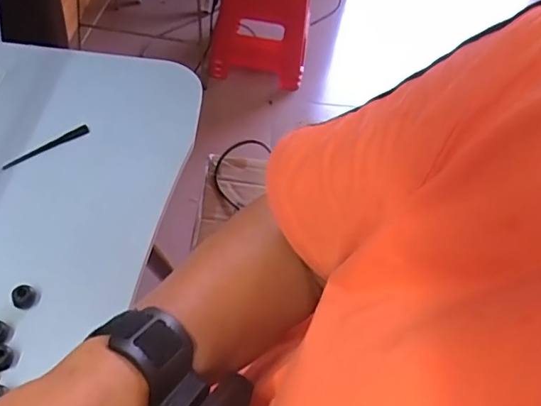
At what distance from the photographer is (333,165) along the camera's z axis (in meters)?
0.268

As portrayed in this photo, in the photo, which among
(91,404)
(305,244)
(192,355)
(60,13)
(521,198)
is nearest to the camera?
(521,198)

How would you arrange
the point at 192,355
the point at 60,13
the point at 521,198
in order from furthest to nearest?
the point at 60,13 → the point at 192,355 → the point at 521,198

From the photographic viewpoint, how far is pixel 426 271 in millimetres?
206

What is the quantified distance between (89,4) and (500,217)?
2.427 m

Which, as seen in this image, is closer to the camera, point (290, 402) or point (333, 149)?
point (290, 402)

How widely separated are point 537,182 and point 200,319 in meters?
0.177

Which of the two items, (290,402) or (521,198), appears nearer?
(521,198)

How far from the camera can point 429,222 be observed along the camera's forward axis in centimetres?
20.9

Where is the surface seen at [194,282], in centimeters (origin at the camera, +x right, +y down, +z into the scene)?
(-4.5, 4.6, 30.0)

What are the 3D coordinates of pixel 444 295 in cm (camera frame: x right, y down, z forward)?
(6.3, 3.3, 19.4)

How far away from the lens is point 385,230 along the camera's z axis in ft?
0.751

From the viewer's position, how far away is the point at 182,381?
264mm

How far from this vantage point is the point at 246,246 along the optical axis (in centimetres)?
32.6

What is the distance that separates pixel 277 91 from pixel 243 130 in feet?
0.581

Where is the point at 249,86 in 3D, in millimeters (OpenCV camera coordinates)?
(-70, -383, 1672)

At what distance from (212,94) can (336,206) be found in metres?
1.474

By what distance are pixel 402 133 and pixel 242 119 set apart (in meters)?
1.488

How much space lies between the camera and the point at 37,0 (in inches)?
60.68

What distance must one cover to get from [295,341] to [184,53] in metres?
1.531

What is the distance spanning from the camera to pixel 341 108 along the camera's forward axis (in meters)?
1.869

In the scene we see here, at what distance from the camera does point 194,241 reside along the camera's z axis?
0.738 metres

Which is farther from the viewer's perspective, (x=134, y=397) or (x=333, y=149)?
(x=333, y=149)
